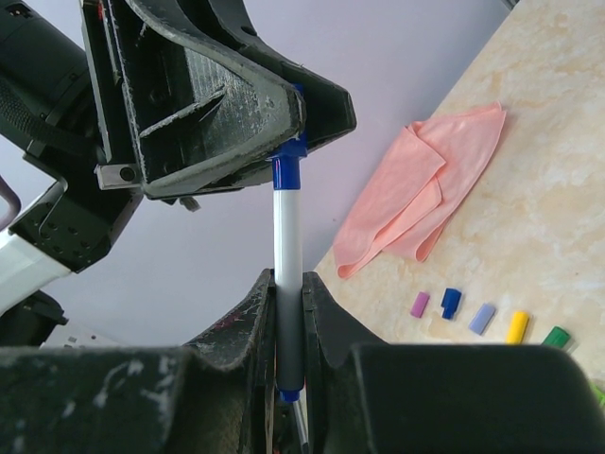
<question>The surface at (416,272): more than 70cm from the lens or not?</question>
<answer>no</answer>
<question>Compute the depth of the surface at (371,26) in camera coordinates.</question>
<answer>Somewhere near 64.1cm.</answer>
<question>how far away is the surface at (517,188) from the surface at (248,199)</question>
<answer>Just about 46.9cm.</answer>
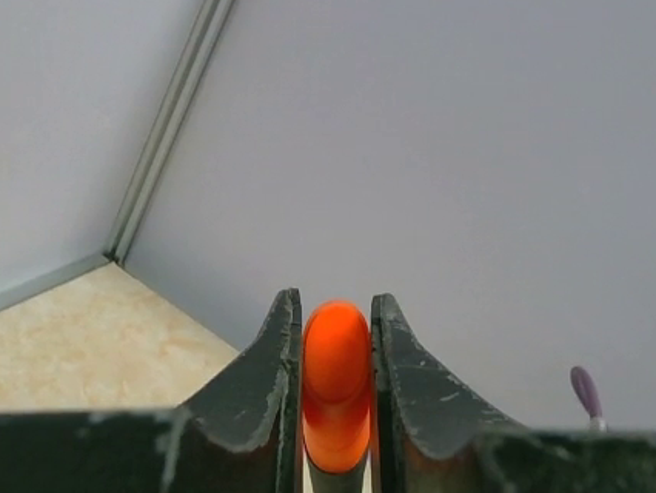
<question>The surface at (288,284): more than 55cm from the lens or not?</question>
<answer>yes</answer>
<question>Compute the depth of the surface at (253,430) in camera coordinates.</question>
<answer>Somewhere near 7.2cm.</answer>
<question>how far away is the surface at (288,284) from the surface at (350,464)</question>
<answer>Just about 71.1cm.</answer>
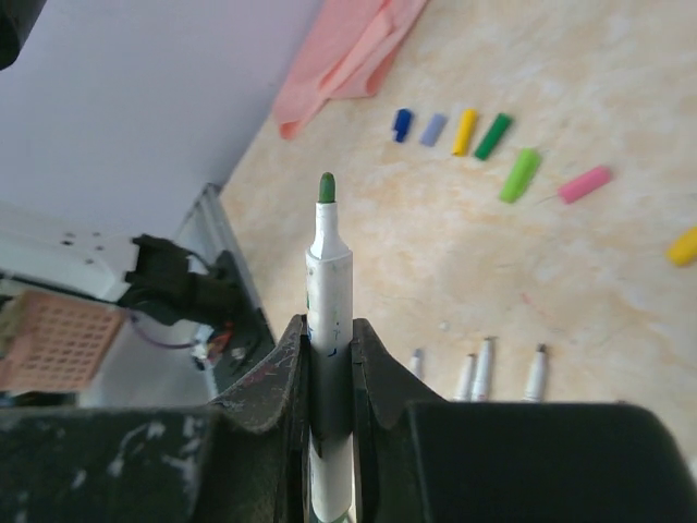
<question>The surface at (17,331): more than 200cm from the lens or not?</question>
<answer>no</answer>
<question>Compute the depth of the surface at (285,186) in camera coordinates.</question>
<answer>Somewhere near 58.5cm.</answer>
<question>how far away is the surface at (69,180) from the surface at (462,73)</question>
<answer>Just about 64.0cm.</answer>
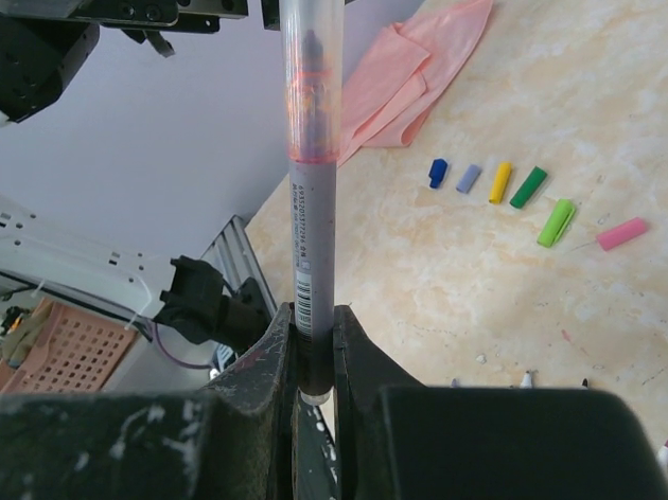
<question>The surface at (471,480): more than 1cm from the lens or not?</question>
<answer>yes</answer>
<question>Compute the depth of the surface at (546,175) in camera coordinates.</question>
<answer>Somewhere near 37.4cm.</answer>
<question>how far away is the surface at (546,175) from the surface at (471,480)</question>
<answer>Just about 39.9cm.</answer>
